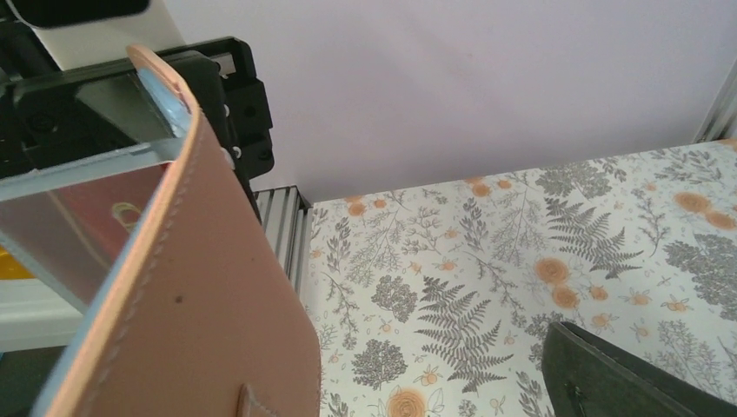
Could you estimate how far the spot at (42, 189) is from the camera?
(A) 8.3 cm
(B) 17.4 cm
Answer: A
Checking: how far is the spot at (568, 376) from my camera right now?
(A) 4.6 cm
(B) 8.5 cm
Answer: B
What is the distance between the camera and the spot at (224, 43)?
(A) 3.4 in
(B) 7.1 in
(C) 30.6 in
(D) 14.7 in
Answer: B
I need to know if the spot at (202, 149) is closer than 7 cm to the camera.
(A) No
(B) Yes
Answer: A
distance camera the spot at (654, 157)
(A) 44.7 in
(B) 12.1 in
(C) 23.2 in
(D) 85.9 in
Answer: C
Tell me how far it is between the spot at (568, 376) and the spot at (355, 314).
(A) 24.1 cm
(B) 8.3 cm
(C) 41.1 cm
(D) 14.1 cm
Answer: C
